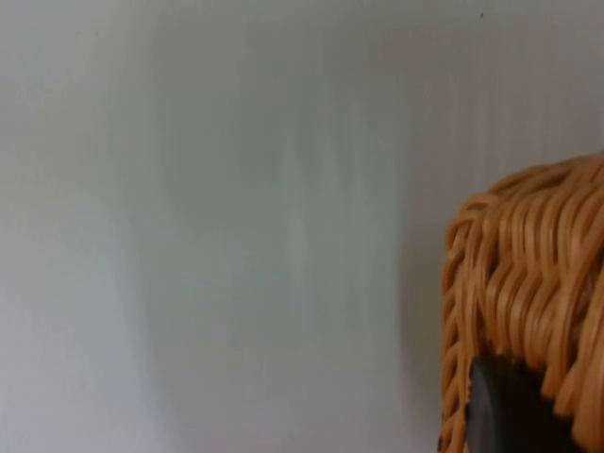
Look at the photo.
distance from camera to pixel <153, 128>	182mm.
estimated 3D distance, pixel <547, 324> to pixel <233, 121>	118mm.
pixel <327, 314> / pixel <8, 280> distance	112mm.
depth at pixel <233, 121>	192mm.
camera depth of pixel <327, 314>	227mm.
